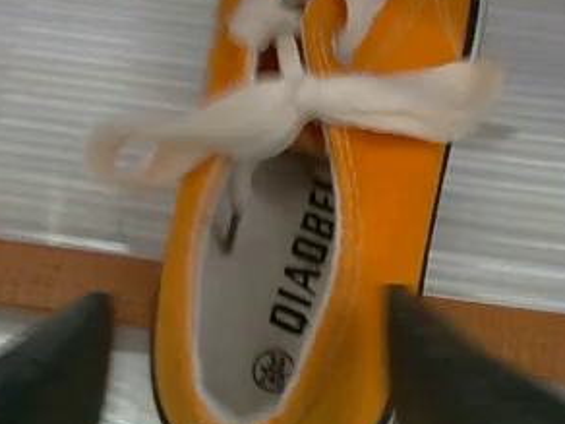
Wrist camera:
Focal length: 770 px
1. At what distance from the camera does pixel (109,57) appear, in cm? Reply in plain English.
The depth of pixel (109,57) is 28.4 centimeters.
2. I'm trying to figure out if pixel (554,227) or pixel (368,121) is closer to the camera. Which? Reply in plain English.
Between pixel (554,227) and pixel (368,121), the one more in the foreground is pixel (368,121).
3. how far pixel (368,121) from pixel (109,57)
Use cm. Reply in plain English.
The vector from pixel (368,121) to pixel (109,57) has a length of 13.8 centimeters.
